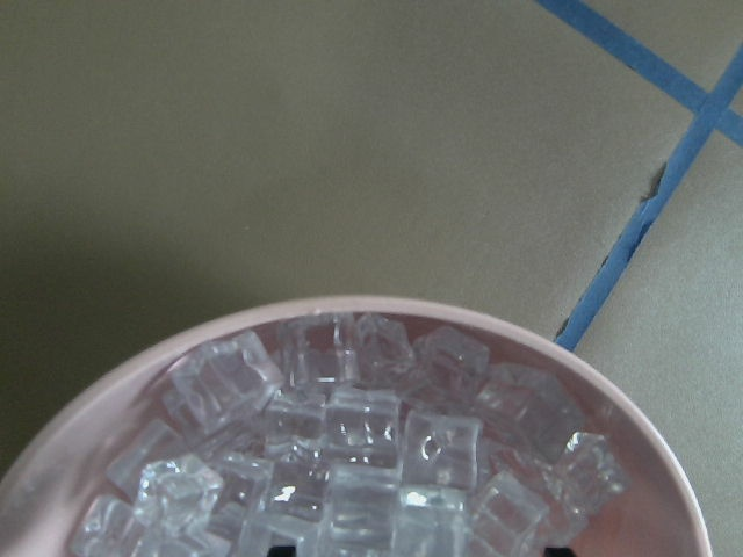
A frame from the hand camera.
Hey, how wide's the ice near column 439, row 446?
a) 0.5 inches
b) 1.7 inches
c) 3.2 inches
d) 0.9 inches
d
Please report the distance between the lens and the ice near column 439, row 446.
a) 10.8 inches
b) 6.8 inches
b
